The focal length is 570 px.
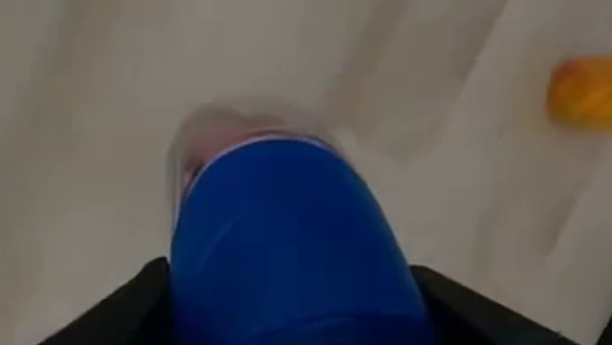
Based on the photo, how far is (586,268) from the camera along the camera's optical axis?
335mm

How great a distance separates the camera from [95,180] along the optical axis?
25.6 centimetres

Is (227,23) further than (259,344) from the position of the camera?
Yes

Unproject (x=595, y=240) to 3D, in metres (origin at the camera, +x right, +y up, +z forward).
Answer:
(0.160, -0.038, 0.333)

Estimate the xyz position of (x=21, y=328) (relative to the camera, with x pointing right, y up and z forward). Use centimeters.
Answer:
(-13.5, -7.4, 25.4)

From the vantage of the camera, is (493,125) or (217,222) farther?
(493,125)

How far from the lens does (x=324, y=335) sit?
0.079 metres

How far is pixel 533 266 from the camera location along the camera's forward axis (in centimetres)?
32.5

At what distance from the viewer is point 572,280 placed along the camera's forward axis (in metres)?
0.333

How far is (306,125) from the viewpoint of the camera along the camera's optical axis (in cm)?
28.0

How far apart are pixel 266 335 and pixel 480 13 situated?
0.849 feet

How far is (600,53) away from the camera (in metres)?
0.318

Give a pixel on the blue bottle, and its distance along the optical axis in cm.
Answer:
(292,324), 7.8 cm

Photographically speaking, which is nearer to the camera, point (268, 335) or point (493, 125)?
point (268, 335)

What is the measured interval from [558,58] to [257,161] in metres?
0.263

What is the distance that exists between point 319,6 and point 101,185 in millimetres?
133

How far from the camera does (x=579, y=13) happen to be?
1.025ft

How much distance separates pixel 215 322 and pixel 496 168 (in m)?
0.257
